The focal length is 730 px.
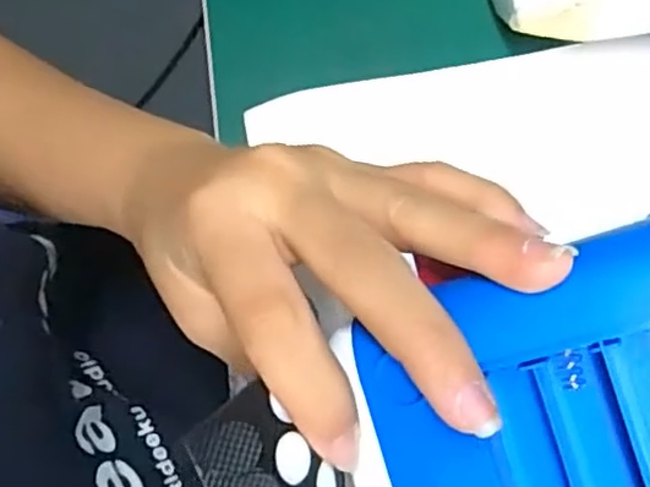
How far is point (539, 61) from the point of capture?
343 millimetres

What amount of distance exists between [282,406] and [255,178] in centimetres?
5.8

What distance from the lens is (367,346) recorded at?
0.568 feet

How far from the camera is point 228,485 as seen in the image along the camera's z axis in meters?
0.156

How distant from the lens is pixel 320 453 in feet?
0.554

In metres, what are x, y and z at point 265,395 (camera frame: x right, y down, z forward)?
(-0.013, 0.034, 0.167)

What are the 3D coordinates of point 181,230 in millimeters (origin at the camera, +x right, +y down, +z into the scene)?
(-35, -3, 189)

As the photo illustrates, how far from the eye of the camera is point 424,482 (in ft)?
0.552

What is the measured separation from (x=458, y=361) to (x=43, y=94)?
0.210 meters

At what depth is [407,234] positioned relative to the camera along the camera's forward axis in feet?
0.582

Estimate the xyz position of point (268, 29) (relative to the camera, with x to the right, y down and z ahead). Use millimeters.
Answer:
(-29, -114, 396)

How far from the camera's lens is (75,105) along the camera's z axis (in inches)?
11.31

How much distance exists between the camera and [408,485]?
17.0cm

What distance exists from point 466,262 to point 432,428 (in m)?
0.039

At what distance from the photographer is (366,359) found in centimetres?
17.3
